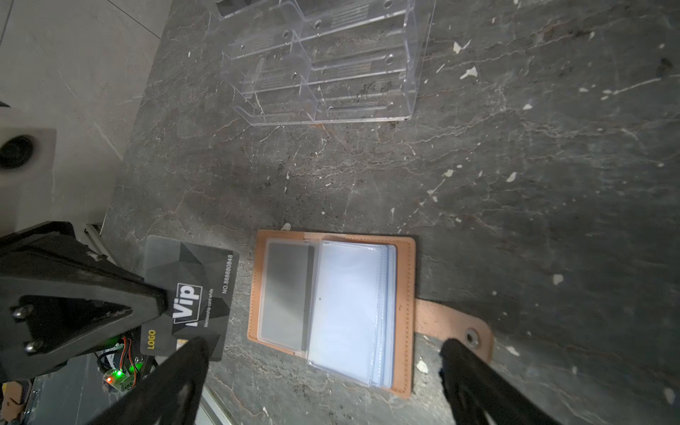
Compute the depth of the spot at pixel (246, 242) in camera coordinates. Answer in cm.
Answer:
I'd estimate 27.4 centimeters.
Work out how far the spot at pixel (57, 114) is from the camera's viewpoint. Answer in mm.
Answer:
479 millimeters from the camera.
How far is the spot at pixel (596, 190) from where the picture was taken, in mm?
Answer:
Around 136 millimeters.
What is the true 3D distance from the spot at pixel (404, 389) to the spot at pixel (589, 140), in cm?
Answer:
18.7 centimeters
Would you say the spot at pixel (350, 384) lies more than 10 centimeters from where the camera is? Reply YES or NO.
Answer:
YES
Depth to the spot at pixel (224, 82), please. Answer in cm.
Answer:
The spot at pixel (224, 82) sits about 34.8 centimeters away.
